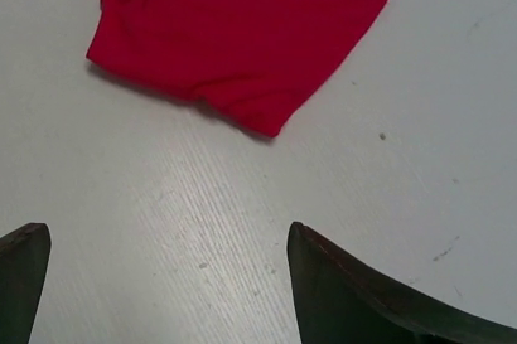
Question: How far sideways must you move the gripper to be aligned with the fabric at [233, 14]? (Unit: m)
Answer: 0.045 m right

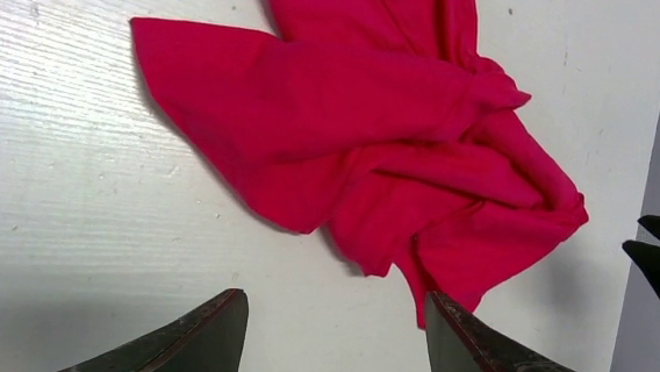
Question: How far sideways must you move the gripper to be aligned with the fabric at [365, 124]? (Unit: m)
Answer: 0.014 m right

